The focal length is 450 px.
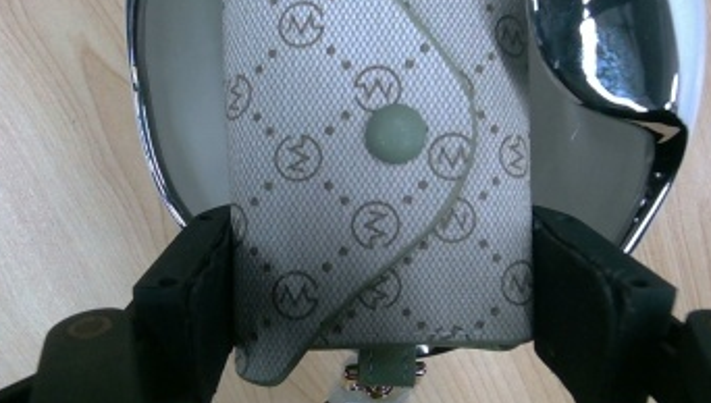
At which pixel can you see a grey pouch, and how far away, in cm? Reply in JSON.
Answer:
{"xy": [371, 144], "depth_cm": 7.1}

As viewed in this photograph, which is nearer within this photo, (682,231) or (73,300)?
(73,300)

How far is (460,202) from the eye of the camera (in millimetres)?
74

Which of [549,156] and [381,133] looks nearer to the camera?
[381,133]

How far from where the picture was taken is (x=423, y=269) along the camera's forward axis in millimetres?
74

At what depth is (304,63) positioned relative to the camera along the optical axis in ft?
0.23

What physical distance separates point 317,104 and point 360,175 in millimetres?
13

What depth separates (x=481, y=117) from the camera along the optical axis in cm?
7.4

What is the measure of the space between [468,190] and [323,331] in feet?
0.11

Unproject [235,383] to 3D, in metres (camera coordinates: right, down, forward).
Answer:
(-0.054, 0.083, 0.201)

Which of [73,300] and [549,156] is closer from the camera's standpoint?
[549,156]

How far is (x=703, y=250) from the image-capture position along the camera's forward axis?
0.23 meters

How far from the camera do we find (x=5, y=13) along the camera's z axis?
0.531ft

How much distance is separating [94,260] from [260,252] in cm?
14.4

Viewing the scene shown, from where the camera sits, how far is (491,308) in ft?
0.25

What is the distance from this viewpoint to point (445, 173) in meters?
0.07

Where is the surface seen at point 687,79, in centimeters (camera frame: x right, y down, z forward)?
(5.8, -2.1, 8.0)
